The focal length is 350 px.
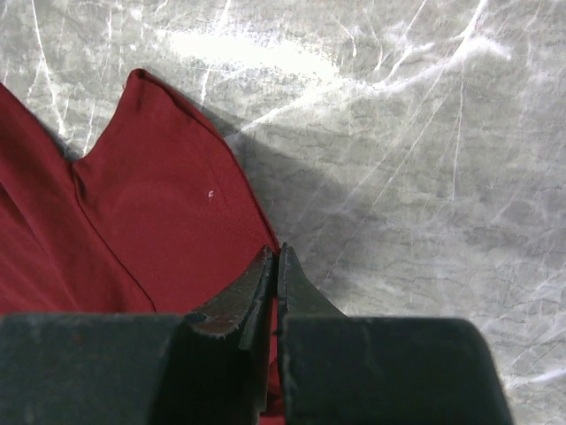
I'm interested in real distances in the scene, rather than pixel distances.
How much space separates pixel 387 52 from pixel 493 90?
0.051 m

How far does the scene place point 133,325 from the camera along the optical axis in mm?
34

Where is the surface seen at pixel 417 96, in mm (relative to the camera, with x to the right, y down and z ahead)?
(62, -56, 168)

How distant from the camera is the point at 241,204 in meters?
0.210

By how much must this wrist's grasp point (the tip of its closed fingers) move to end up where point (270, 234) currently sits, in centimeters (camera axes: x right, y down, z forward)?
(-0.7, -0.4, 6.1)

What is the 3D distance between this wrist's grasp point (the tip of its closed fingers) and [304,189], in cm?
6.4

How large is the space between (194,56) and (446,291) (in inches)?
7.77

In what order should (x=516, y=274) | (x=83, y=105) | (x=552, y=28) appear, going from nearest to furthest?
(x=552, y=28)
(x=516, y=274)
(x=83, y=105)

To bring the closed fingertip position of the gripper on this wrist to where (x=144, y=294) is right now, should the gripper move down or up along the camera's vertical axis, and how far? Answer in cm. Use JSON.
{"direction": "down", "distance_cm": 4.4}

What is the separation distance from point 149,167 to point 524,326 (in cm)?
24.1

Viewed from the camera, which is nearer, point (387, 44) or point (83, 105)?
point (387, 44)

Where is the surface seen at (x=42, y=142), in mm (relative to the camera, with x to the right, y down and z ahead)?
(-187, -51, 260)

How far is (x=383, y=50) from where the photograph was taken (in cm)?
16.7

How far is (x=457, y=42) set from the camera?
0.156 metres

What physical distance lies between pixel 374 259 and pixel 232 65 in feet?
0.451

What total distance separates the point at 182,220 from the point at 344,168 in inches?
4.40

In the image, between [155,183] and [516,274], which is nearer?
[516,274]

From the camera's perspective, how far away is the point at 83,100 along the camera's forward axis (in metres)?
0.240

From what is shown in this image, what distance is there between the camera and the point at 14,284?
29.9 cm

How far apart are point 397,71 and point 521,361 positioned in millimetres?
171

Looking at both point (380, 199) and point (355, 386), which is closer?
point (355, 386)

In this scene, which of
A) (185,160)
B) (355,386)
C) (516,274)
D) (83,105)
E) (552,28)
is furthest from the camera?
(83,105)

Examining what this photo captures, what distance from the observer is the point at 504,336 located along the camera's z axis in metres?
0.190

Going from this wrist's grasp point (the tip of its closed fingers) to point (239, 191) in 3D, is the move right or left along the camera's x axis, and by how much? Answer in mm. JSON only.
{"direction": "left", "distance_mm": 25}

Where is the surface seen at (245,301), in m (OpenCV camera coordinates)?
(-0.011, 0.023, 0.087)

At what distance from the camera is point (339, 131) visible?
18.7 cm

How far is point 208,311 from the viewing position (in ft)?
0.262
